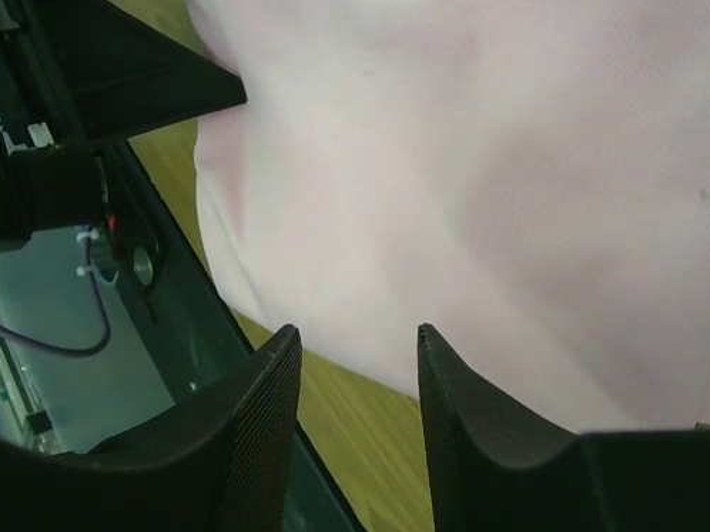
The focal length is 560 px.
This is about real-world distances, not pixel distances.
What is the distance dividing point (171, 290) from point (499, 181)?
312 mm

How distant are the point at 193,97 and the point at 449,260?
0.15 metres

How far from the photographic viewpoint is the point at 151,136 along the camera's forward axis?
40.3cm

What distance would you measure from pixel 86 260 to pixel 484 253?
457 millimetres

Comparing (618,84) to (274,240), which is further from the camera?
(274,240)

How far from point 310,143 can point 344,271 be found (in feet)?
0.18

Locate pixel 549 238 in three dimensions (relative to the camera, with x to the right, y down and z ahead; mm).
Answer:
(59, -8, 167)

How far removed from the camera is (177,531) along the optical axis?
0.202ft

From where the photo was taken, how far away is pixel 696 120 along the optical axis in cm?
13.4

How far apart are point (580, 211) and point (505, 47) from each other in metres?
0.05

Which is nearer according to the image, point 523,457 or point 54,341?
point 523,457

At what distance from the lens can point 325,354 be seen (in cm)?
25.1

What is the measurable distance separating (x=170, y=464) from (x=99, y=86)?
0.23 metres

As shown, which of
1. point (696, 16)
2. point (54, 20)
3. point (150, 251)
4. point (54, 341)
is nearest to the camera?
point (696, 16)

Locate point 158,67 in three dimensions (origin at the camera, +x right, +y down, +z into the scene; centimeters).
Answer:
(-8.7, -8.9, 25.2)

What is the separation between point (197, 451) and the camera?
7.1cm

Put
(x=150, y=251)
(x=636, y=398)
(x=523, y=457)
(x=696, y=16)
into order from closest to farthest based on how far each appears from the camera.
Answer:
(x=523, y=457), (x=696, y=16), (x=636, y=398), (x=150, y=251)

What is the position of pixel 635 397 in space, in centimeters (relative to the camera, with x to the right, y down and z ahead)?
(8.2, 3.8, 15.9)

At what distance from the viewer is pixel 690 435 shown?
0.03 meters

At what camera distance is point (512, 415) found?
3.36 inches

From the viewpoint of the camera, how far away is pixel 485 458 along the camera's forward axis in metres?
0.06

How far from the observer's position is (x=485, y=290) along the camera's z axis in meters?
0.18

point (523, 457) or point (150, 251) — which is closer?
point (523, 457)
